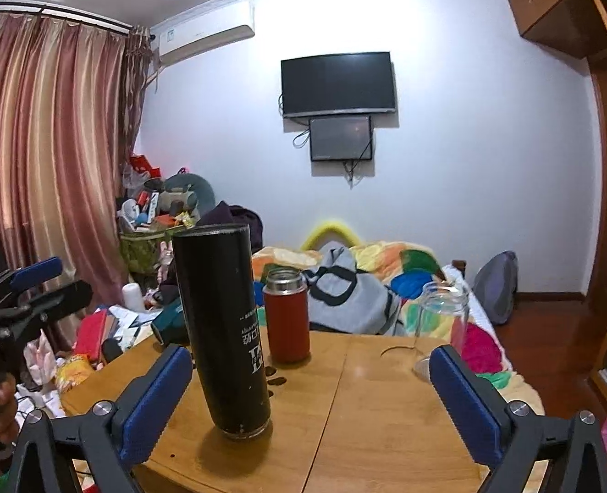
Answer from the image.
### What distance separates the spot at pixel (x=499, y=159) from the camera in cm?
148.3 centimetres

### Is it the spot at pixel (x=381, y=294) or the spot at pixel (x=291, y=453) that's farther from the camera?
the spot at pixel (x=381, y=294)

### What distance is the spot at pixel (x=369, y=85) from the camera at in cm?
154.8 centimetres

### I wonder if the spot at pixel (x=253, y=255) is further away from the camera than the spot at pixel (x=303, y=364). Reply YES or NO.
YES

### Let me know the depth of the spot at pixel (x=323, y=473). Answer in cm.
19.0 centimetres

